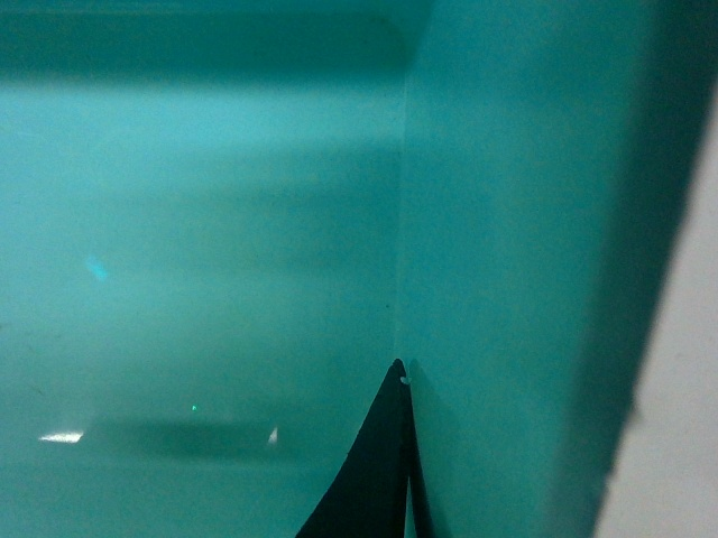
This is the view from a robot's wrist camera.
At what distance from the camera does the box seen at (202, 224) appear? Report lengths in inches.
The depth is 5.3 inches.

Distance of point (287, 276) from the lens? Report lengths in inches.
The depth is 5.3 inches.

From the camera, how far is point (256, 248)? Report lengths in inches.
About 5.3 inches from the camera.

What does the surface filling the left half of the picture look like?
smooth, slightly shiny and blue-green

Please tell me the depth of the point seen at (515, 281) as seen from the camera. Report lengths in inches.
Roughly 2.1 inches.

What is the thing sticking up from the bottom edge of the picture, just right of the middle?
a dark, pointed gripper tip

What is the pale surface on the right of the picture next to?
The pale surface is next to a teal, smooth-sided object that looks like a container.

